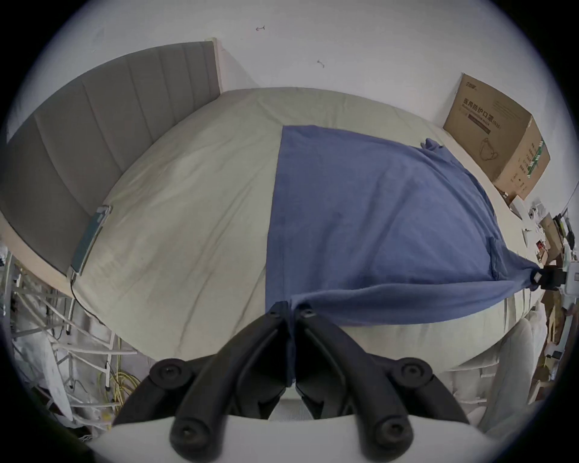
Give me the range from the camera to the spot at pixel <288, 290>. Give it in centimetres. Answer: 18cm.
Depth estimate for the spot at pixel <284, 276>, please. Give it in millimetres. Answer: 185mm.
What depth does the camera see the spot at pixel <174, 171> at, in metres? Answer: 0.30m.
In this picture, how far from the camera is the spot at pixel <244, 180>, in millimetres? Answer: 271mm.
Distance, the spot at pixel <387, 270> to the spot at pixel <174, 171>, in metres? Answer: 0.42m.
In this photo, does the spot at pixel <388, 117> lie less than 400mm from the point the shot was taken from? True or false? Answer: False.
